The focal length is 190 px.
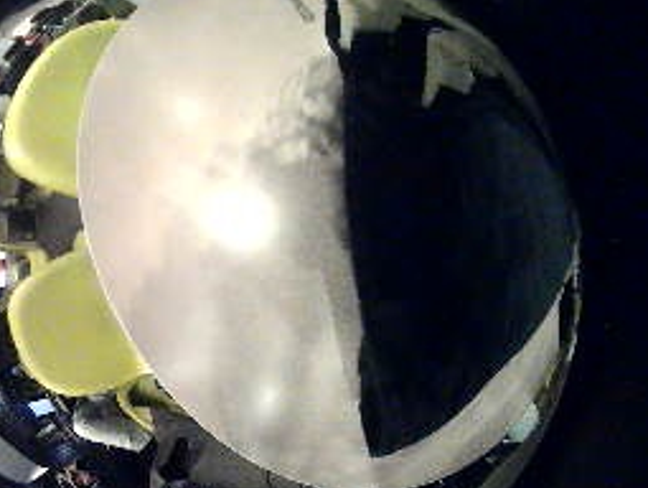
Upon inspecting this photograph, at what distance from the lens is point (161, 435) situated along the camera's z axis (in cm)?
45.3

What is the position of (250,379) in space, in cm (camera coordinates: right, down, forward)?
(-3.9, 8.4, 9.2)

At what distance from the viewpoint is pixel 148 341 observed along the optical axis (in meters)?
0.085

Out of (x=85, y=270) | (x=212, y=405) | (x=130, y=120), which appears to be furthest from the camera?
(x=85, y=270)

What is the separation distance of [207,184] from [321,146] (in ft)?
0.191

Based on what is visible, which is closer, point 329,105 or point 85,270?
point 329,105

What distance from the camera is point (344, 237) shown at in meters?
0.090

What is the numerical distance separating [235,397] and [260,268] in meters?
0.096

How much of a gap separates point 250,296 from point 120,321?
4.79 inches

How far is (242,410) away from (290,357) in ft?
0.212

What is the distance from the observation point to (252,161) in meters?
0.084

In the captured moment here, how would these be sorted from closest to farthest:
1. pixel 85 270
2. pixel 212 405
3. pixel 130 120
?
pixel 130 120 < pixel 212 405 < pixel 85 270

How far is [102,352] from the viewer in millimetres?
245

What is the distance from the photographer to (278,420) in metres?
0.097

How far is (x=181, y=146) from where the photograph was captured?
0.259ft

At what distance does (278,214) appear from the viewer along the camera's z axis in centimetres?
8.7

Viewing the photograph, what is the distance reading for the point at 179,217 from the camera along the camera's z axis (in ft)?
0.269

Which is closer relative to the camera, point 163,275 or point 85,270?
point 163,275

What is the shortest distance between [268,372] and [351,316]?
2.30 inches

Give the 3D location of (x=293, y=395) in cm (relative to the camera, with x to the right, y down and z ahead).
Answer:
(-1.1, 9.1, 9.5)

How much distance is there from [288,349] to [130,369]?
72.1cm

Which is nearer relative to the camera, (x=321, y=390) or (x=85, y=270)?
(x=321, y=390)

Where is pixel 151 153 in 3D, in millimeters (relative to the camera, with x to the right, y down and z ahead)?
(-94, -60, 77)
